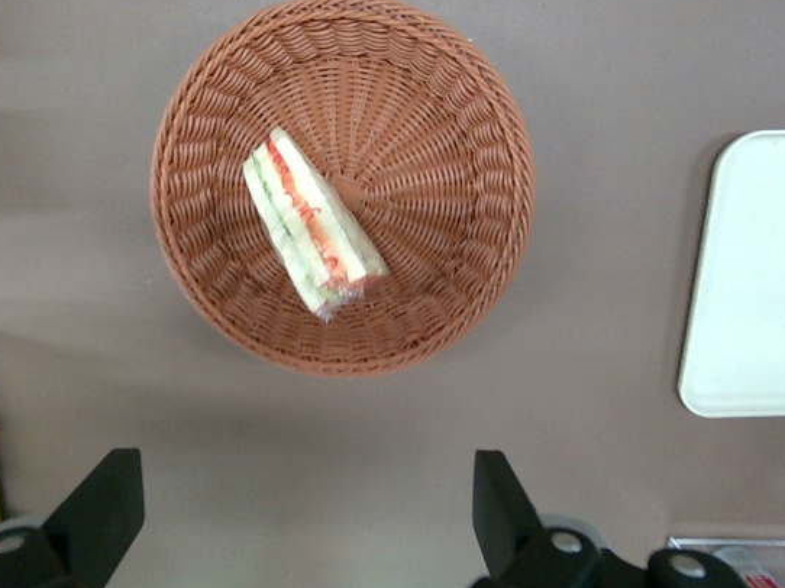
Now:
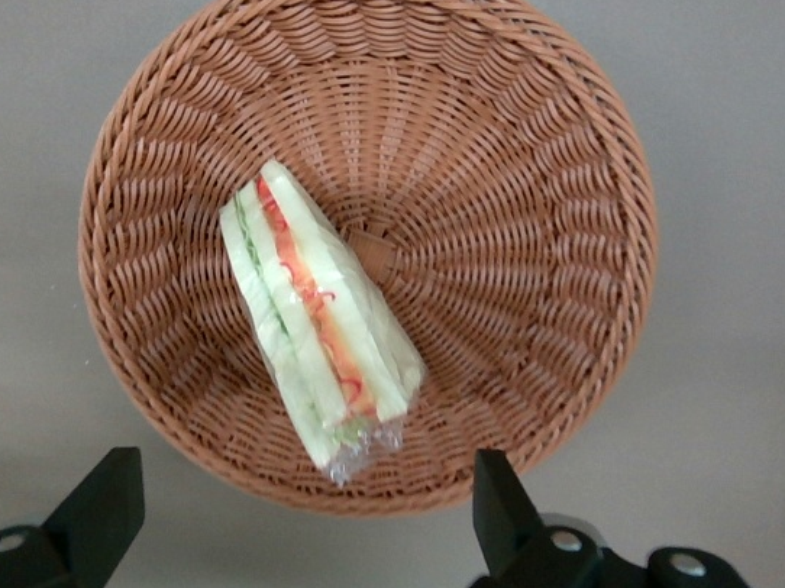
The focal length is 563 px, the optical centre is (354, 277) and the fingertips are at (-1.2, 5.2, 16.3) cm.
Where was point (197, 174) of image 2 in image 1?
[226, 140]
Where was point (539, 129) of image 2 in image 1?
[456, 100]
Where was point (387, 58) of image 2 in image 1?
[352, 56]
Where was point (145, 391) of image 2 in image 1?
[195, 289]
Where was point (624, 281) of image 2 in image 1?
[515, 201]
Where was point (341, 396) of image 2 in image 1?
[325, 268]
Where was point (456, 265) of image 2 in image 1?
[406, 198]
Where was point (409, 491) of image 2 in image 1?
[379, 357]
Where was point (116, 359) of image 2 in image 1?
[175, 266]
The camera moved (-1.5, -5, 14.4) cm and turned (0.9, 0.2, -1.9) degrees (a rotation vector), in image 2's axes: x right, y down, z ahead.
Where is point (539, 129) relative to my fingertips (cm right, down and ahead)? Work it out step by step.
In image 1: (456, 100)
Lens distortion: small
With the camera's turn undone = (456, 100) rotated by (-0.9, -0.2, 1.9) degrees = (459, 113)
Shift in x = 459 - 539 = -80 px
Pixels from centre = 459 - 354 = 105 px
Depth = (focal length * move right - pixels from centre * move ahead) / shift = (563 * (-1.5) - 105 * 14.4) / (-80) = (-844.5 - 1512) / (-80) = -2356.5 / (-80) = 29.5 cm
Right of the camera = (x - centre x) * depth / focal length = (539 - 354) * 29.5 / 563 = 9.7 cm
Down from the camera = (y - centre y) * depth / focal length = (129 - 277) * 29.5 / 563 = -7.8 cm
Offset = (right, down, depth) - fingertips = (9.7, -7.8, 29.5) - (-1.2, 5.2, 16.3) = (10.9, -13.0, 13.2) cm
Between the fingers? no
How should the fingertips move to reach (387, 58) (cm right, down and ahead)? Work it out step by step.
In image 1: (352, 56)
Lens distortion: small
With the camera's turn undone = (352, 56) rotated by (-0.9, -0.2, 1.9) degrees = (357, 66)
Shift in x = 357 - 387 = -30 px
Pixels from centre = 357 - 354 = 3 px
Depth = (focal length * move right - pixels from centre * move ahead) / shift = (563 * (-1.5) - 3 * 14.4) / (-30) = (-844.5 - 43.2) / (-30) = -887.7 / (-30) = 29.6 cm
Right of the camera = (x - centre x) * depth / focal length = (387 - 354) * 29.6 / 563 = 1.7 cm
Down from the camera = (y - centre y) * depth / focal length = (58 - 277) * 29.6 / 563 = -11.5 cm
Offset = (right, down, depth) - fingertips = (1.7, -11.5, 29.6) - (-1.2, 5.2, 16.3) = (2.9, -16.7, 13.3) cm
Between the fingers? no
